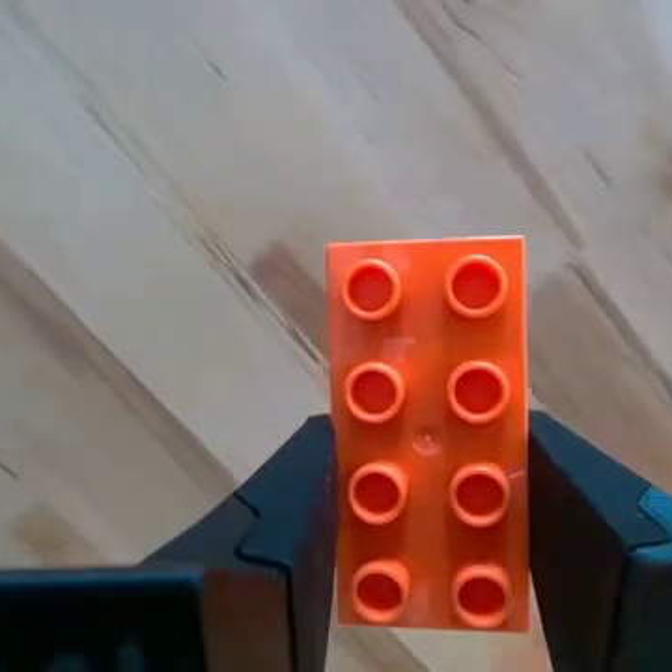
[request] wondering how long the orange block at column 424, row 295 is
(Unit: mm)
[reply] Around 61 millimeters long.
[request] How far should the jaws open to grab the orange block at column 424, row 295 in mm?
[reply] My estimate is 30 millimeters.
